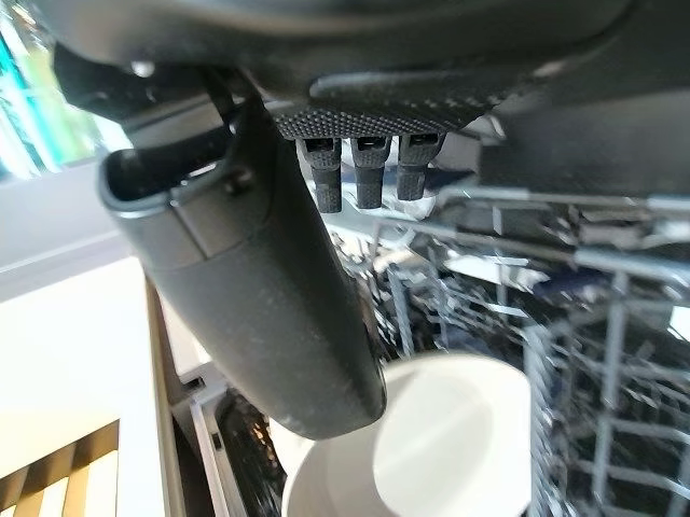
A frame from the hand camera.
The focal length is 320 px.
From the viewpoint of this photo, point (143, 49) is 4.8 cm away.
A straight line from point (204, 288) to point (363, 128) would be 5.9 cm long.
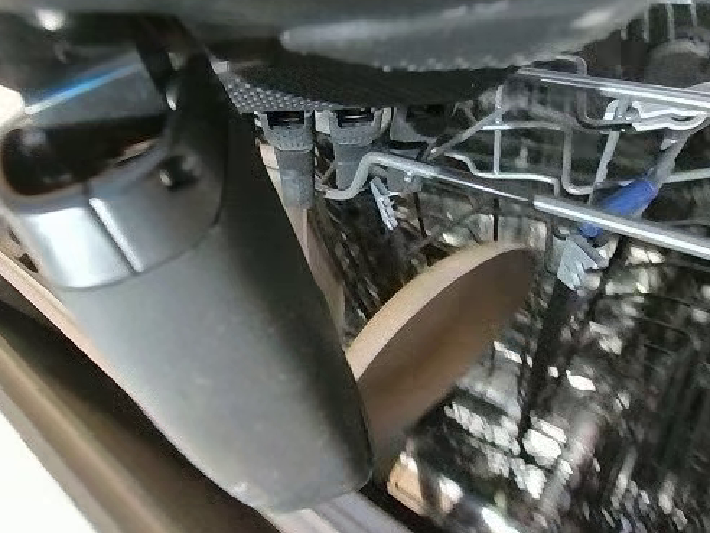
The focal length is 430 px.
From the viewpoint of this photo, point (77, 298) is 6.3 cm away.
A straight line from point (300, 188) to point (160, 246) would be 11.1 cm long.
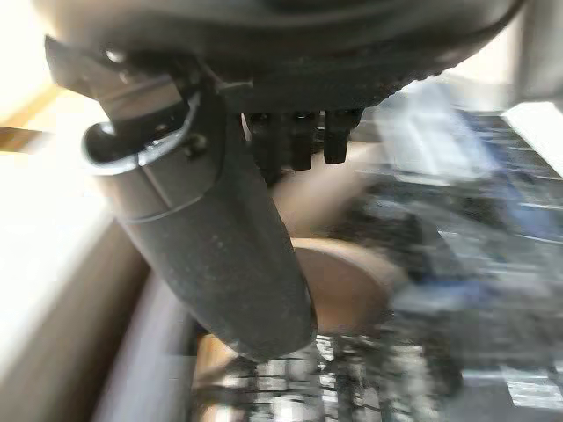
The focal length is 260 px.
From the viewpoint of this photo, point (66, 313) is 15.7 cm away.
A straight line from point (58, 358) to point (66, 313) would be 2.5 cm long.
